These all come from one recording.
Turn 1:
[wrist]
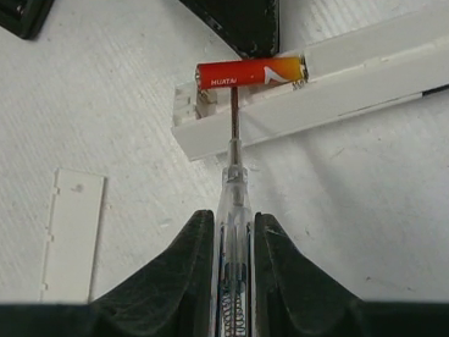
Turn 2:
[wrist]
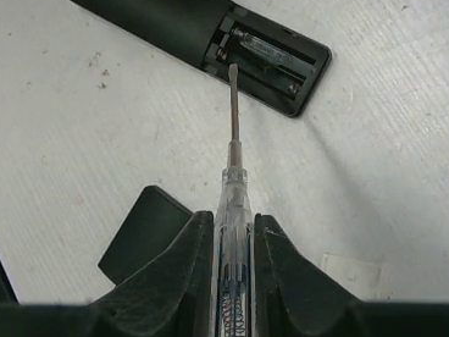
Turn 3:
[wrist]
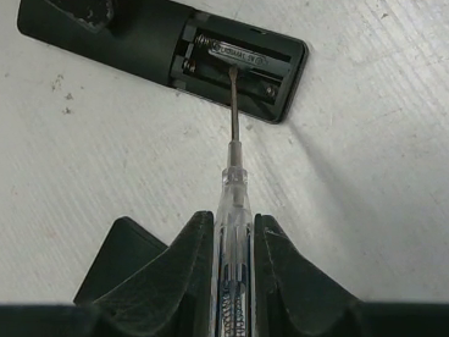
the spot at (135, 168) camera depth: 9.5 inches
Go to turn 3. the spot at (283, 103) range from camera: 8.0 inches
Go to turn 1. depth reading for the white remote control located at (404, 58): 7.0 inches
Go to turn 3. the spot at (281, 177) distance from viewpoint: 8.4 inches
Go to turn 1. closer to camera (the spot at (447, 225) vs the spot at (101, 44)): the spot at (447, 225)
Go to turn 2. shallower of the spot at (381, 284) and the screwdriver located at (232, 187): the screwdriver located at (232, 187)
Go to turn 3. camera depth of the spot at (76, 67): 9.9 inches
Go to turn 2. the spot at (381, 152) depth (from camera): 8.7 inches
